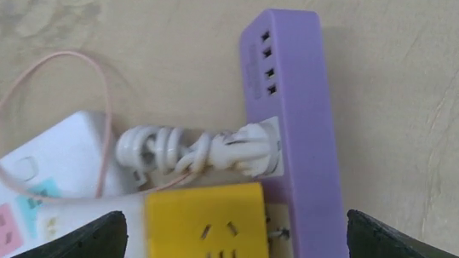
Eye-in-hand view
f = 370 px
From the camera's view, the purple power strip is not on which side of the yellow cube socket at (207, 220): right or left? Answer: Left.
Sweeping a ruler's edge top-to-bottom across the picture, which object does it meet first, the yellow cube socket or the purple power strip? Answer: The purple power strip.
A pointer held at the purple power strip should indicate the yellow cube socket. Which way in the image does it aim horizontally, right or left? Answer: Left.
A graduated filter darkens the photo progressively toward its top edge. Which of the purple power strip or the yellow cube socket gets darkened more? Answer: The purple power strip.
